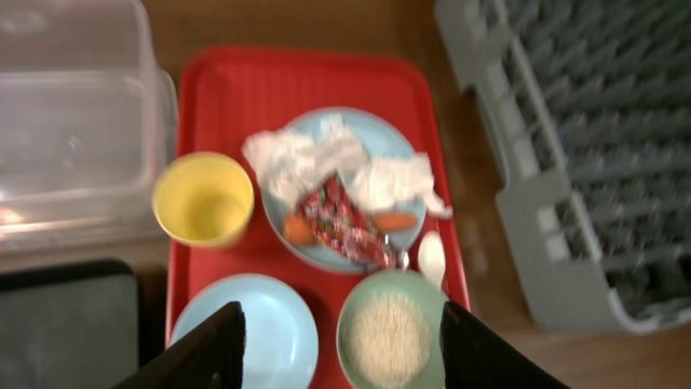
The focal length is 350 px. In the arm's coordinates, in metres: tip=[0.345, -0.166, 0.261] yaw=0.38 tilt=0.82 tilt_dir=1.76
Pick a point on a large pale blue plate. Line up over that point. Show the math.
Large pale blue plate: at (282, 350)
Where the gripper would land: (290, 320)
Gap right in the image: about -0.004 m
Gap up in the image: about -0.027 m
Image right, in the arm's axes = (cos(yaw), sin(yaw)) = (cos(0.38), sin(0.38)) = (0.929, 0.371)
Image up, in the arm's axes = (-sin(yaw), cos(yaw)) = (-0.371, 0.929)
Move = gap right * image right + gap up * image up = -0.004 * (0.929, 0.371) + (-0.027) * (-0.371, 0.929) = (0.006, -0.027) m
New position = tip + move = (0.345, -0.166) + (0.006, -0.027) = (0.351, -0.193) m
Distance to move = sqrt(0.006^2 + (-0.027)^2) = 0.028 m
Lined up already (within 0.02 m)? 0.028 >= 0.02, so no
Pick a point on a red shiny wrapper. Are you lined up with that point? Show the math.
Red shiny wrapper: at (341, 225)
Where the gripper would land: (290, 320)
Gap right in the image: about 0.044 m
Gap up in the image: about 0.089 m
Image right, in the arm's axes = (cos(yaw), sin(yaw)) = (cos(0.38), sin(0.38)) = (0.929, 0.371)
Image up, in the arm's axes = (-sin(yaw), cos(yaw)) = (-0.371, 0.929)
Move = gap right * image right + gap up * image up = 0.044 * (0.929, 0.371) + 0.089 * (-0.371, 0.929) = (0.008, 0.099) m
New position = tip + move = (0.345, -0.166) + (0.008, 0.099) = (0.353, -0.067) m
Distance to move = sqrt(0.008^2 + 0.099^2) = 0.099 m
Lined up (within 0.02 m)? 0.099 >= 0.02, so no
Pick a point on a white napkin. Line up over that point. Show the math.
White napkin: at (294, 160)
Where the gripper would land: (290, 320)
Gap right in the image: about -0.007 m
Gap up in the image: about 0.150 m
Image right, in the arm's axes = (cos(yaw), sin(yaw)) = (cos(0.38), sin(0.38)) = (0.929, 0.371)
Image up, in the arm's axes = (-sin(yaw), cos(yaw)) = (-0.371, 0.929)
Move = gap right * image right + gap up * image up = -0.007 * (0.929, 0.371) + 0.150 * (-0.371, 0.929) = (-0.062, 0.137) m
New position = tip + move = (0.345, -0.166) + (-0.062, 0.137) = (0.283, -0.029) m
Distance to move = sqrt((-0.062)^2 + 0.137^2) = 0.150 m
Lined up already (within 0.02 m)? 0.150 >= 0.02, so no
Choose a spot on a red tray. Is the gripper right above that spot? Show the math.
Red tray: at (251, 86)
Where the gripper would land: (290, 320)
Gap right in the image: about -0.062 m
Gap up in the image: about 0.260 m
Image right, in the arm's axes = (cos(yaw), sin(yaw)) = (cos(0.38), sin(0.38)) = (0.929, 0.371)
Image up, in the arm's axes = (-sin(yaw), cos(yaw)) = (-0.371, 0.929)
Move = gap right * image right + gap up * image up = -0.062 * (0.929, 0.371) + 0.260 * (-0.371, 0.929) = (-0.154, 0.219) m
New position = tip + move = (0.345, -0.166) + (-0.154, 0.219) = (0.191, 0.053) m
Distance to move = sqrt((-0.154)^2 + 0.219^2) = 0.268 m
Lined up (within 0.02 m)? 0.268 >= 0.02, so no
